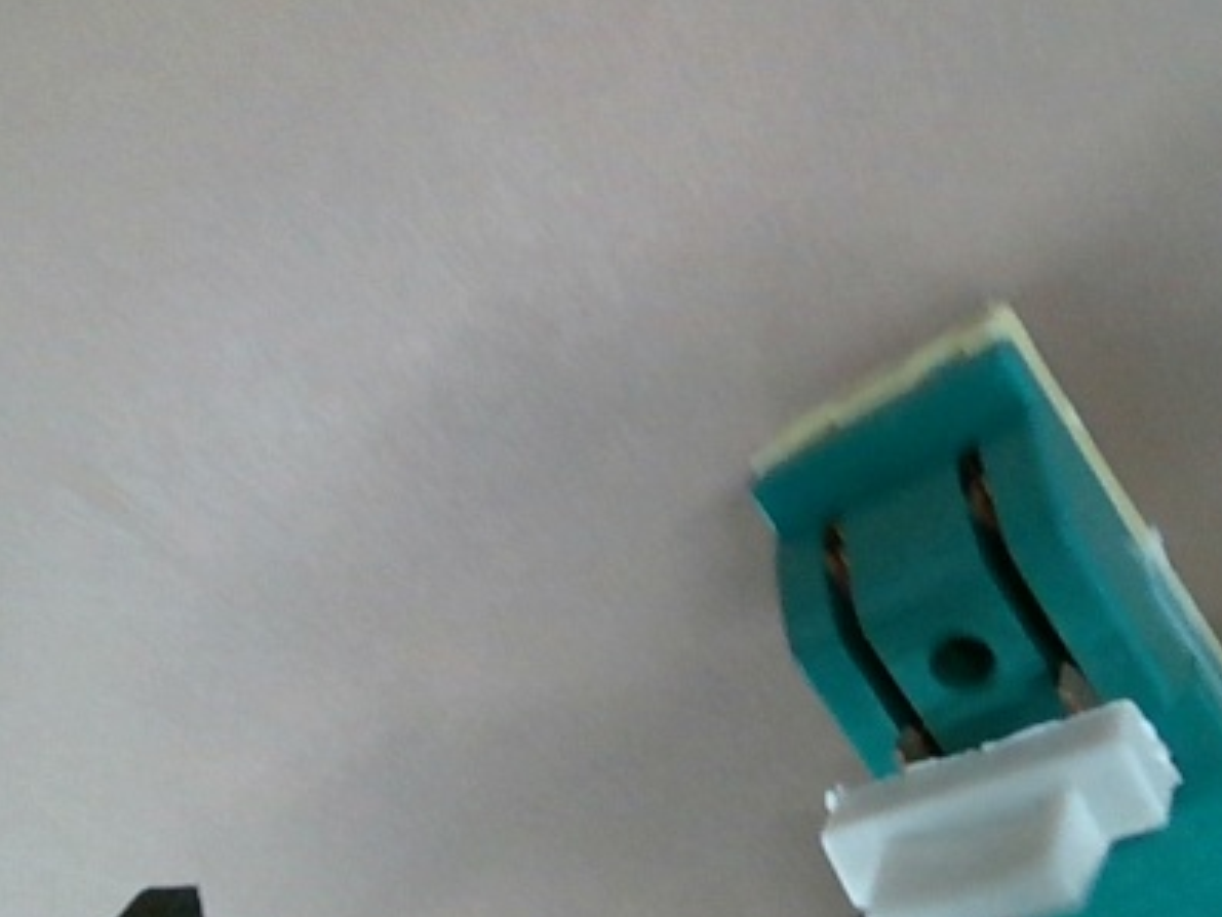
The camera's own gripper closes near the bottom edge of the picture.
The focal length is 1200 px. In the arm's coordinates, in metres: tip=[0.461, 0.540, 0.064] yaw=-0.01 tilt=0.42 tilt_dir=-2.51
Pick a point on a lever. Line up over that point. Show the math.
Lever: at (995, 844)
Going straight down, the gripper lands at: (691, 671)
Error right in the image ≈ 0.056 m
Error up in the image ≈ 0.024 m (measured in the arm's xy plane; from this camera angle, the point appears below the landing spot)
Image right, in the arm's axes = (cos(yaw), sin(yaw)) = (cos(-0.01), sin(-0.01)) = (1.000, -0.010)
Image up, in the arm's axes = (-sin(yaw), cos(yaw)) = (0.010, 1.000)
Move = error right × image right + error up × image up = 0.056 × (1.000, -0.010) + 0.024 × (0.010, 1.000) = (0.056, 0.023) m
New position = tip + move = (0.461, 0.540) + (0.056, 0.023) = (0.517, 0.563) m
Distance to move = √(0.056² + 0.023²) = 0.061 m
Already lined up (within 0.02 m)? 0.061 ≥ 0.02, so no
